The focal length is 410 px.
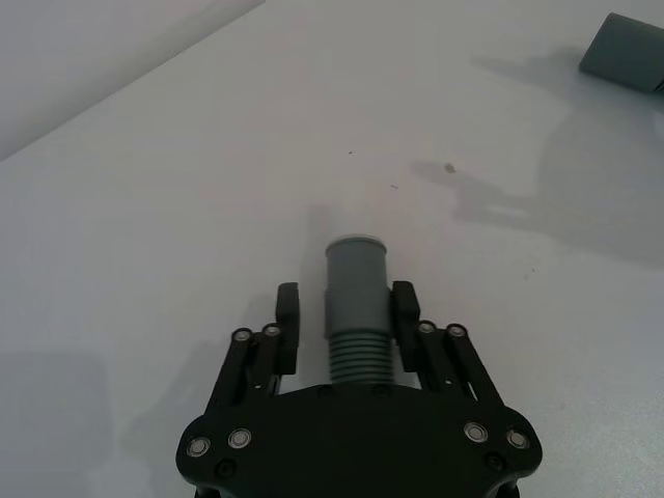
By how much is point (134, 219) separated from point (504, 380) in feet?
0.598

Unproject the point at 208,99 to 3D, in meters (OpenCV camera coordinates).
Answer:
(-0.072, -0.089, 0.238)

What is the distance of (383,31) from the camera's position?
253 mm

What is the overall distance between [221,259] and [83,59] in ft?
0.547

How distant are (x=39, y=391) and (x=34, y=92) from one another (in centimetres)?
17.6

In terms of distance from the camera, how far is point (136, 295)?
0.183 meters

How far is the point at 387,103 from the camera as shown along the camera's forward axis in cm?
22.4

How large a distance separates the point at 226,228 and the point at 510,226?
132mm

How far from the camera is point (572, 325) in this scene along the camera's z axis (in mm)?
164

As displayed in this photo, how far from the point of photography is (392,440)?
91 mm

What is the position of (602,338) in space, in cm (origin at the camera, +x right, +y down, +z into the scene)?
(10.8, 3.5, 16.1)

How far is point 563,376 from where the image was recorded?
155 millimetres

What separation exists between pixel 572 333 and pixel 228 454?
0.140m

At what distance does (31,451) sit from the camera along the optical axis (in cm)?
15.4

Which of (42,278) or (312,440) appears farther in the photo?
(42,278)

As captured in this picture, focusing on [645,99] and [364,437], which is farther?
[645,99]

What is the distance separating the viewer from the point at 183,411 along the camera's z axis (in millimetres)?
158

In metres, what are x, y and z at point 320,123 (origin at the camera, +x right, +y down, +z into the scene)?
(-0.006, -0.069, 0.221)

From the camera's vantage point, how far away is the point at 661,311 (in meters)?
0.165

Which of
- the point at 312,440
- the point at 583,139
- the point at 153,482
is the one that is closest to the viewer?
the point at 312,440

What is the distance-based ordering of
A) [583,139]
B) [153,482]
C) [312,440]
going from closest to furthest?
[312,440] → [153,482] → [583,139]

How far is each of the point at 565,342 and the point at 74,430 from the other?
0.645 ft

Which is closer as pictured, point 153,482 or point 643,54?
point 153,482
